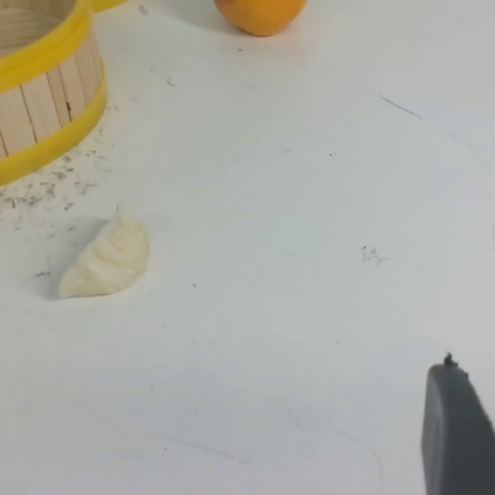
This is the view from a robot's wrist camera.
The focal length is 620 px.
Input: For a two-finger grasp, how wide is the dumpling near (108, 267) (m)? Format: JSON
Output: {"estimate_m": 0.027}
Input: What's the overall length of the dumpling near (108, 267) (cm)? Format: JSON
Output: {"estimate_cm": 4.4}
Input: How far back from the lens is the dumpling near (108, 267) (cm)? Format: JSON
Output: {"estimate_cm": 29.4}
